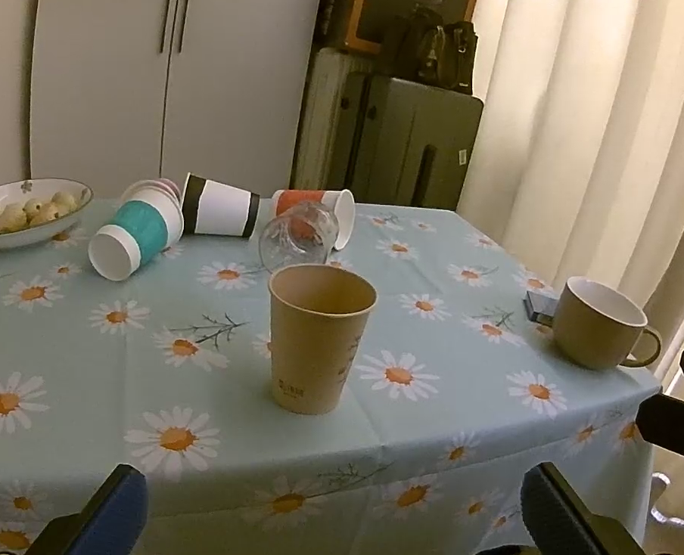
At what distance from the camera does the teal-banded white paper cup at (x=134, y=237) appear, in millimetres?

416

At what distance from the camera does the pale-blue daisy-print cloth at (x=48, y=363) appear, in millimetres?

304

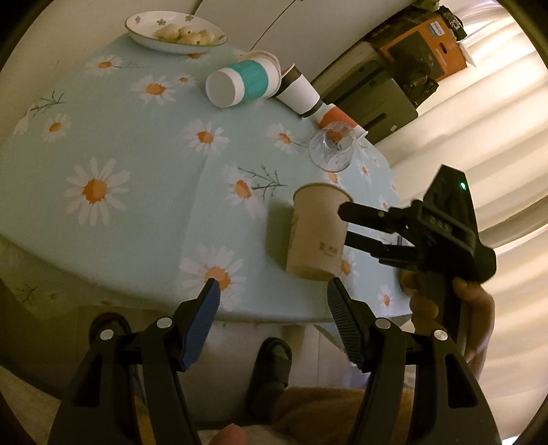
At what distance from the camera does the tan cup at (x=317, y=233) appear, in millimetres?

193

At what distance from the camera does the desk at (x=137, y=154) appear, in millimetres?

161

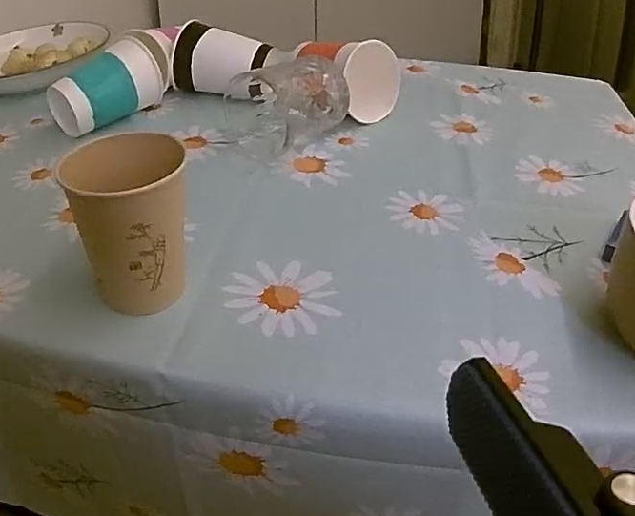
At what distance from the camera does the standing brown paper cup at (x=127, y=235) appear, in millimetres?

282

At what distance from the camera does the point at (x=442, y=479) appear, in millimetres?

298

